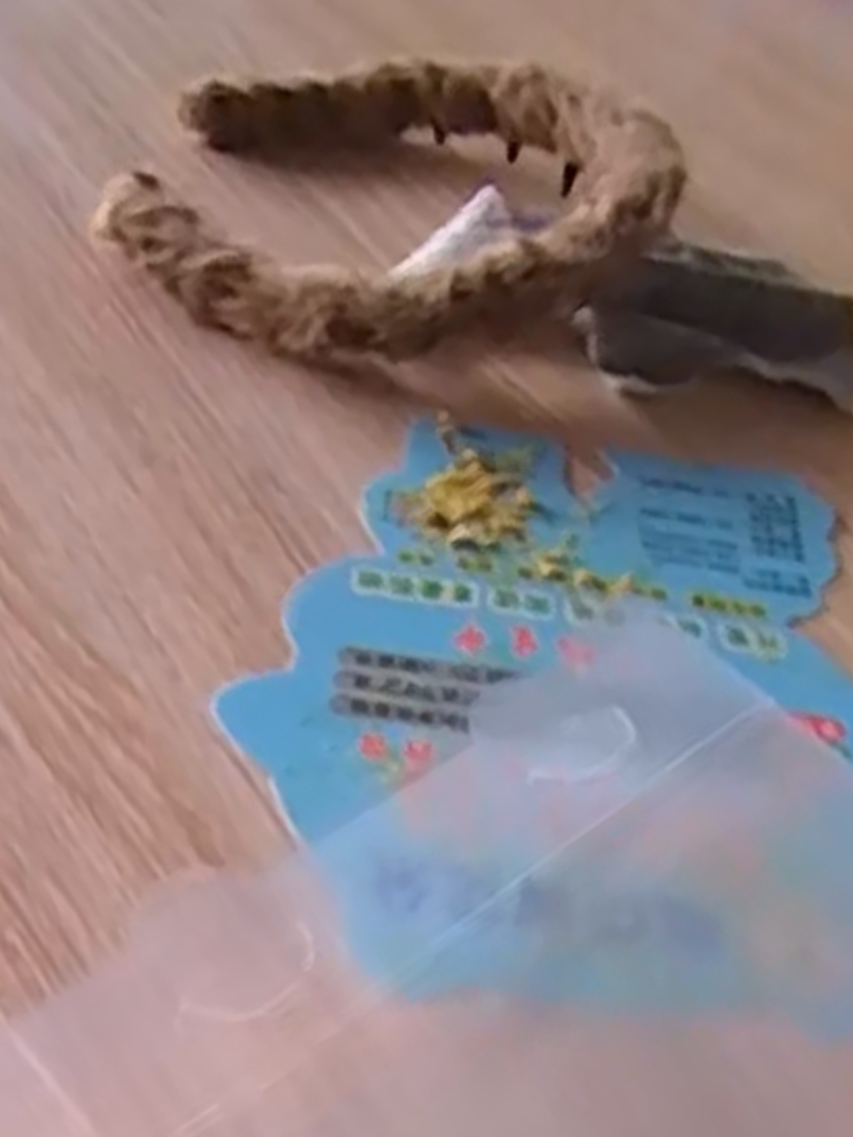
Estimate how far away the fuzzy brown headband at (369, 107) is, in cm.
47.4
